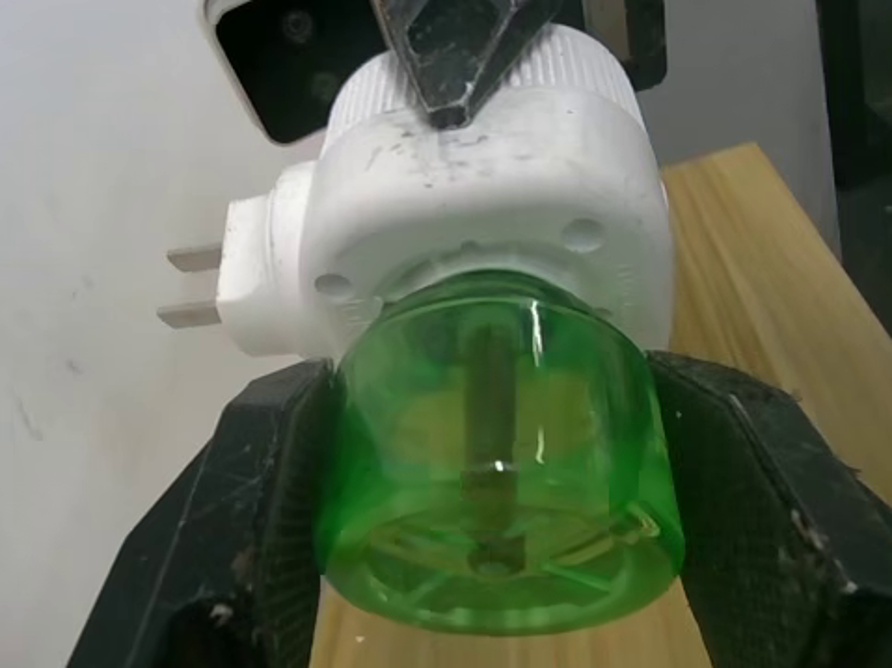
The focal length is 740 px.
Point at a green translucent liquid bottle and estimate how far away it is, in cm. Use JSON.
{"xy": [498, 494], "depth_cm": 7.5}
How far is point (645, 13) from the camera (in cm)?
15.2
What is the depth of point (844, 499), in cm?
6.4
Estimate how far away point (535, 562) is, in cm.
8.4
